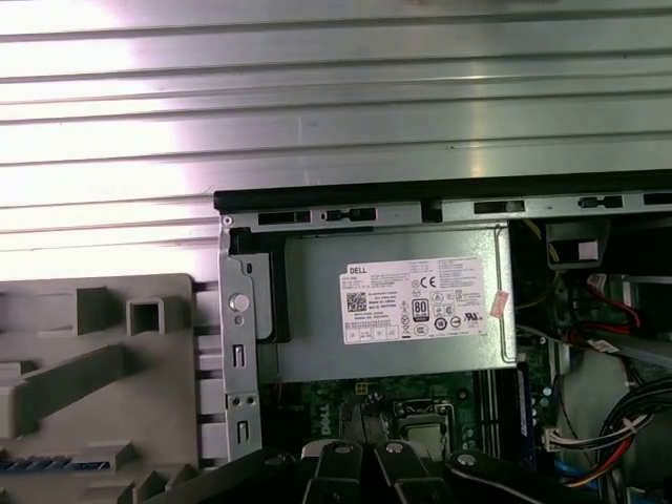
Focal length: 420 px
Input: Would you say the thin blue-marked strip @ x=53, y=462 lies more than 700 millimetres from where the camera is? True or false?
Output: False
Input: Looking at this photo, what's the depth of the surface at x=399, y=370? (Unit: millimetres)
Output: 223
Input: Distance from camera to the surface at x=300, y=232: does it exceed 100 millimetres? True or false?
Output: True
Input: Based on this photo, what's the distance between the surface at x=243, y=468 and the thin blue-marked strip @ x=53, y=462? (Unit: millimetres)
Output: 348
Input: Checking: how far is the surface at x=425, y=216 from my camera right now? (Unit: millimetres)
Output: 215
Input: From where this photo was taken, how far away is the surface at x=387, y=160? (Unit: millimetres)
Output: 387
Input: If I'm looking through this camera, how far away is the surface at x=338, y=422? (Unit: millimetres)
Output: 361
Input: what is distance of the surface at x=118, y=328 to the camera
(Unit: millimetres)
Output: 369
